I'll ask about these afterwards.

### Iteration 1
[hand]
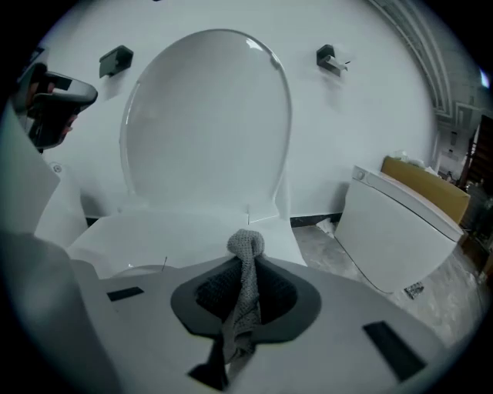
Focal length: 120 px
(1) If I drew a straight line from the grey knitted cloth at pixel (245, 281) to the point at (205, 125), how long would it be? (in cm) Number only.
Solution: 24.7
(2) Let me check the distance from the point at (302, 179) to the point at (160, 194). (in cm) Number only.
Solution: 68.3

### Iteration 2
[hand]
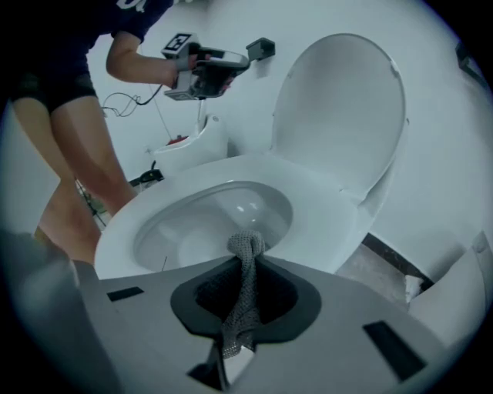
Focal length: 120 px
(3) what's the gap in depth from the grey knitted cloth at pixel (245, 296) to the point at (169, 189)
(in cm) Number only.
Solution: 17.0

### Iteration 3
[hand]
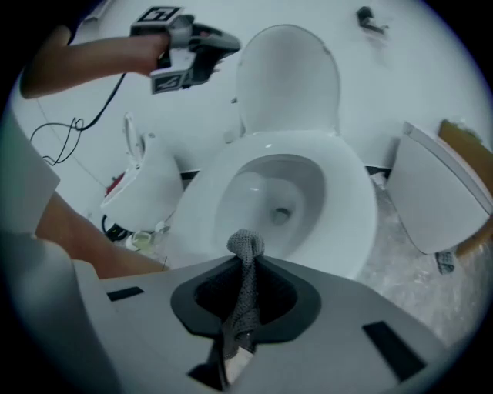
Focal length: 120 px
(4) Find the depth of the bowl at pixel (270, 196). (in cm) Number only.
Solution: 47.6
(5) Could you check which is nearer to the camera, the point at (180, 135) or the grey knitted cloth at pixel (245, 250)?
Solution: grey knitted cloth at pixel (245, 250)

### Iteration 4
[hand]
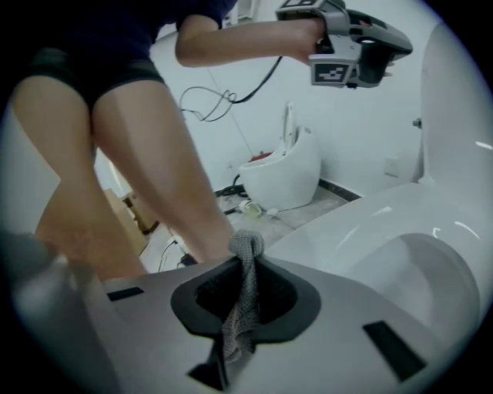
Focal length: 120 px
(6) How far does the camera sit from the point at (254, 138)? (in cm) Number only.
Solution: 140.6
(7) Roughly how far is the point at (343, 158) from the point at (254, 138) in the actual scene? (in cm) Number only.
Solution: 103.8
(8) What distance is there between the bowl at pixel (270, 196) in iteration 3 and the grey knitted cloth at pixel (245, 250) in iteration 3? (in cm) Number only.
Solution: 39.1
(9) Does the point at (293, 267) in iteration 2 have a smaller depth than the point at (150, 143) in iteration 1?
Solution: yes

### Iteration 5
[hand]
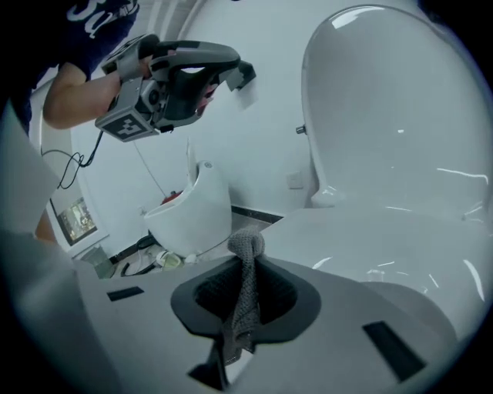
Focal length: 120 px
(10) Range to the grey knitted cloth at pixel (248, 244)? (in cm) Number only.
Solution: 10.0
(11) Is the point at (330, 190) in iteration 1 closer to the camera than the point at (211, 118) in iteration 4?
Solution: yes
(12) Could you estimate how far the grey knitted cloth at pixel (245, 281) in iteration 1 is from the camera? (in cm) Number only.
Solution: 9.2

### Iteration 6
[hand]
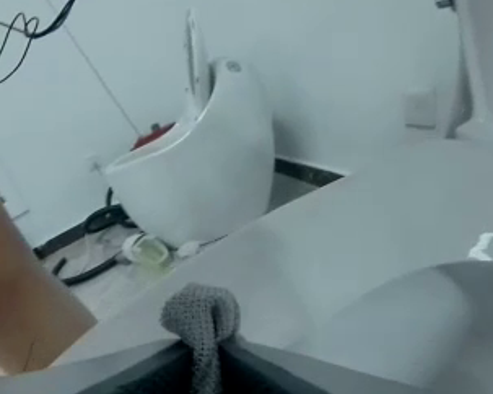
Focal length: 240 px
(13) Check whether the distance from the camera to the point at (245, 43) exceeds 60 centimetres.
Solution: yes
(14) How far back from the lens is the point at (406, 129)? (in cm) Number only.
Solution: 66.4
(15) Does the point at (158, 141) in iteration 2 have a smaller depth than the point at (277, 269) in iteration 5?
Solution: no
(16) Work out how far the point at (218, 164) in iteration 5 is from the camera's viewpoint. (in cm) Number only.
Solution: 115.4
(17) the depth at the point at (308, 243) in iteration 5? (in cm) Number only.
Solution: 12.5
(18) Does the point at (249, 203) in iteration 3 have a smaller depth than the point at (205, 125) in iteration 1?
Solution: no
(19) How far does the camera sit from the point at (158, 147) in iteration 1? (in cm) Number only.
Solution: 19.4
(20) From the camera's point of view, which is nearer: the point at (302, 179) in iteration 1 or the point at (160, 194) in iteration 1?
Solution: point at (160, 194) in iteration 1
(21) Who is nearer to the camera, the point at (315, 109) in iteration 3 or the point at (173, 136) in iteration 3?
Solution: point at (315, 109) in iteration 3
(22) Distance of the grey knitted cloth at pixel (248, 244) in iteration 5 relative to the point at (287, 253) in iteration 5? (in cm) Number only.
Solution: 5.5
